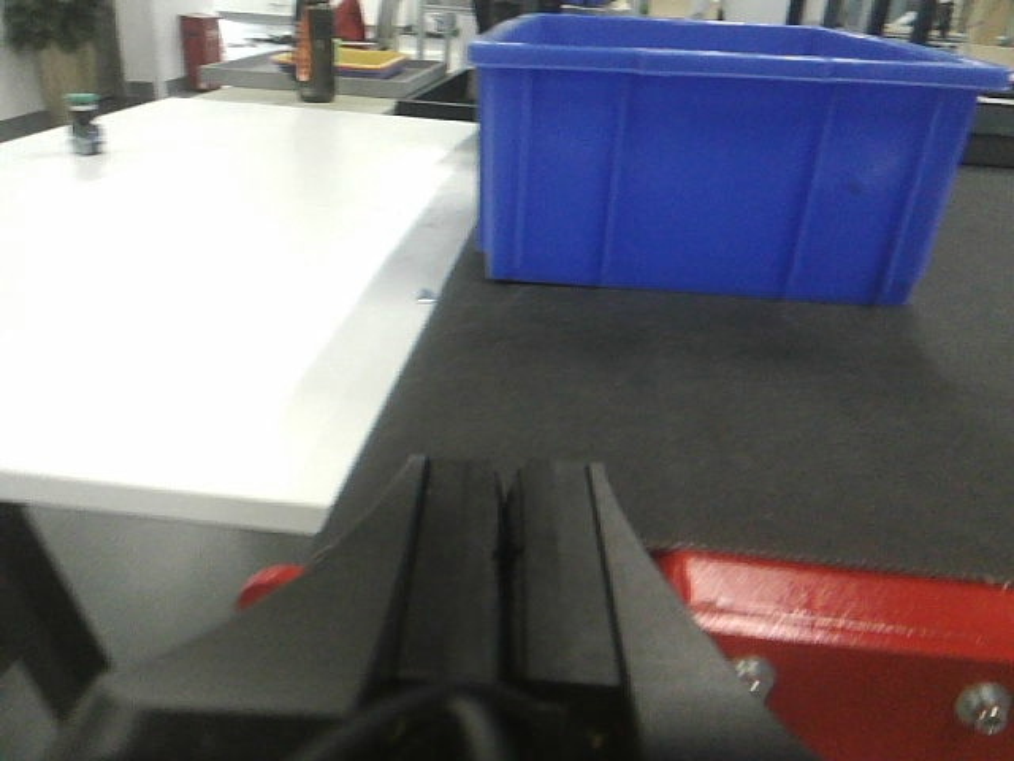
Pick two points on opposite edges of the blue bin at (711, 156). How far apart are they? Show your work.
Physical span ≈ 31.6 cm
Edges: (481, 142), (952, 172)
Apparent span = √((952 - 481)² + (172 - 142)²) = 472 px
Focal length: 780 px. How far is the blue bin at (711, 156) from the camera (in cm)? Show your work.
Distance = focal length × physical span / apparent span = 780 × 31.6 / 472 = 52.2 cm
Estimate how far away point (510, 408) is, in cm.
42.3
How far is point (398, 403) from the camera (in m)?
0.43
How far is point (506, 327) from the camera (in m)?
0.52
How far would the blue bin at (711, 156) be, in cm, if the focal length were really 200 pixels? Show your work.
Distance = focal length × physical span / apparent span = 200 × 31.6 / 472 = 13.4 cm
